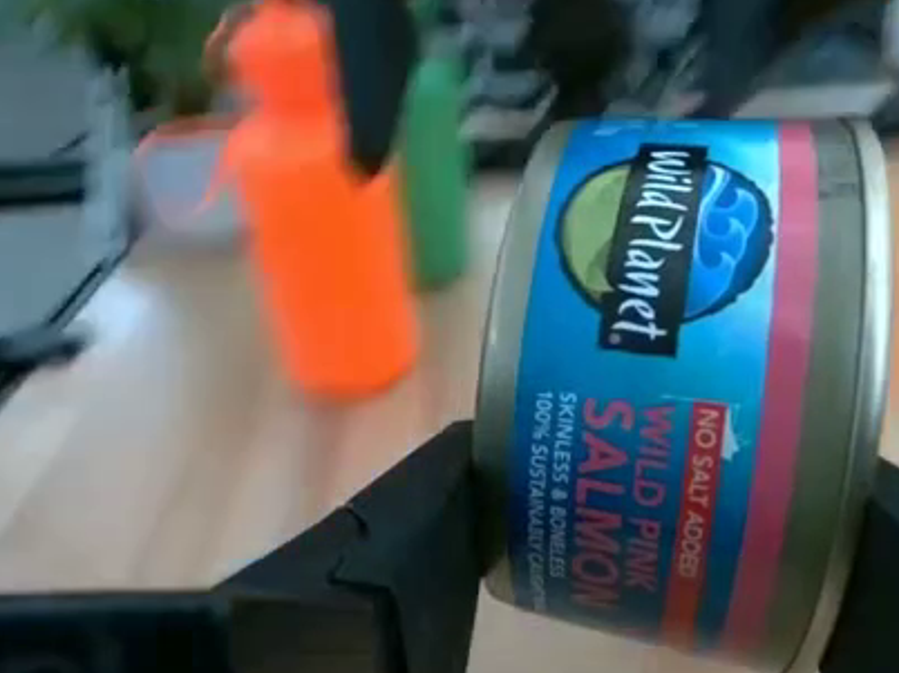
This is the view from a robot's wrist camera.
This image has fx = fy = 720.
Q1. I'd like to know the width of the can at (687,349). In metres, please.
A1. 0.044m.

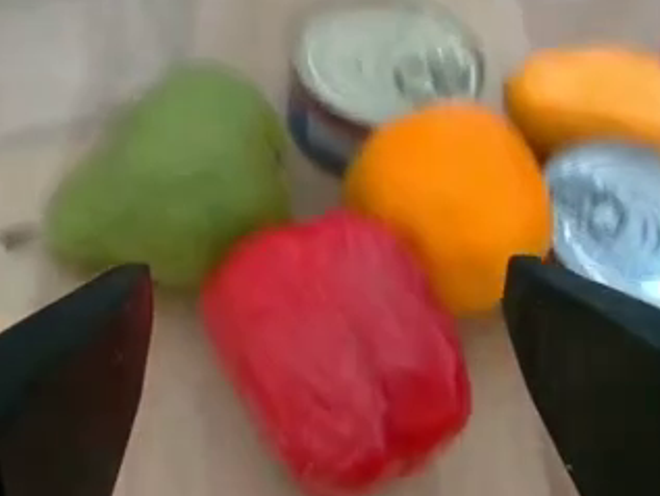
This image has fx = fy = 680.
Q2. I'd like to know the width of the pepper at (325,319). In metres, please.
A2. 0.062m.

